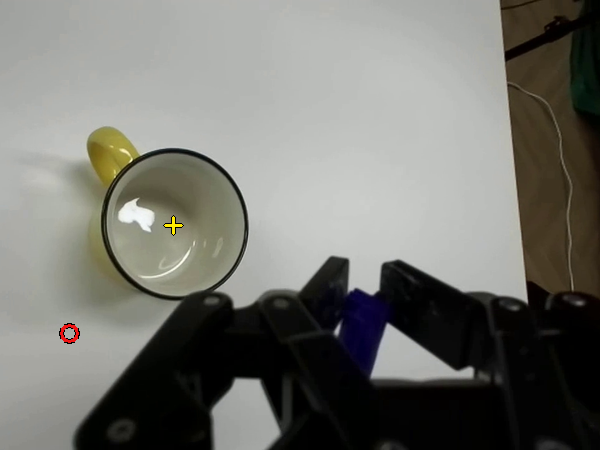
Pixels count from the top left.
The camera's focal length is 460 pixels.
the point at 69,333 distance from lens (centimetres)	32.1
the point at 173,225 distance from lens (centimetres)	36.9
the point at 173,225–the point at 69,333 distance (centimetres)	11.0
